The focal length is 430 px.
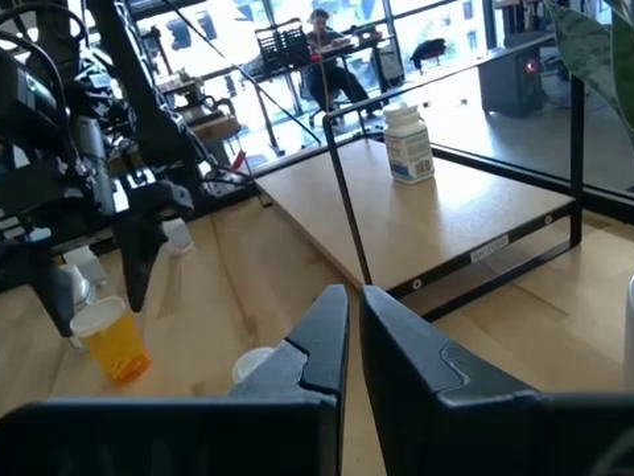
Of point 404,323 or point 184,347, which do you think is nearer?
point 404,323

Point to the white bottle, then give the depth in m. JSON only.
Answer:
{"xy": [408, 140], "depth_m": 0.442}

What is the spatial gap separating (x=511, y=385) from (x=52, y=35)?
48.7 cm

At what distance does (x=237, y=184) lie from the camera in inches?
28.35

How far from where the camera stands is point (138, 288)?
359 mm

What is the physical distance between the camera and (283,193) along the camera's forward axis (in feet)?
1.793

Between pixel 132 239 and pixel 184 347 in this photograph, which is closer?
pixel 132 239

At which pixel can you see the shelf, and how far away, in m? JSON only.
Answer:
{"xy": [455, 210], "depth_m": 0.379}

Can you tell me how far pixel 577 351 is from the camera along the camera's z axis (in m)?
0.264

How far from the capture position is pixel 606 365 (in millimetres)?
247

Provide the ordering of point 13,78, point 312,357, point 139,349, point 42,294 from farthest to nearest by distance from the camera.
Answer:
point 139,349 → point 42,294 → point 13,78 → point 312,357

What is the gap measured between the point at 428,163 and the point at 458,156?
0.385 ft

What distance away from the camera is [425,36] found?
3666 millimetres

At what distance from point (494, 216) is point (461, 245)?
0.048 metres

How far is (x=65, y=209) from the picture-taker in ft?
1.146

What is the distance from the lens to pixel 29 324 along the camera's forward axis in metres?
0.532

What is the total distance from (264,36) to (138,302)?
3.560 m

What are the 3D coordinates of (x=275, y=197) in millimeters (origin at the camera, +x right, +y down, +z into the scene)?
(-51, -50, 539)

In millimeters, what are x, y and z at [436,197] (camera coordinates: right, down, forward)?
(114, -38, 411)
